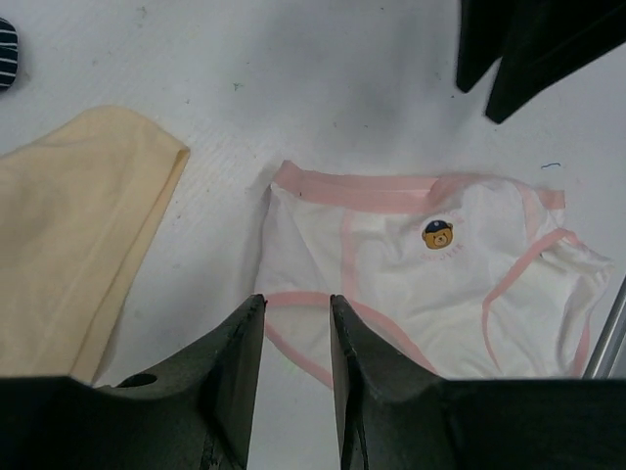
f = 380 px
Gripper aimed at the pink waistband at (x=379, y=195), within 3.8 cm? True or false? false
Tell me which way, left or right, the TCP should go for the beige garment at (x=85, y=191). left
What's the depth of the beige garment in this frame in cm? 20.2 cm
Would the pink waistband at (x=379, y=195) remain out ahead of the end effector after it moves 8 cm forward? True or false? true
